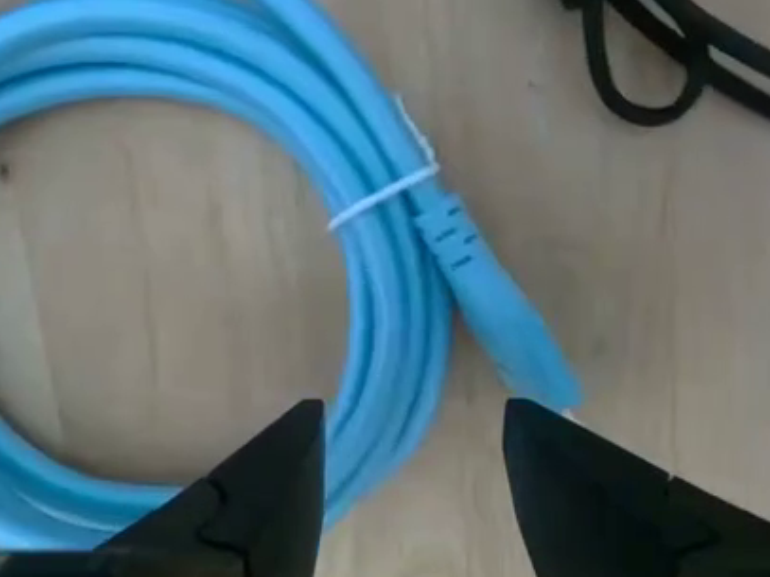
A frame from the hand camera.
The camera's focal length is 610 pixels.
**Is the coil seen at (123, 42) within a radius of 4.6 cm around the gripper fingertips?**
no

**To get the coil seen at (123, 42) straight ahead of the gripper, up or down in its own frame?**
up

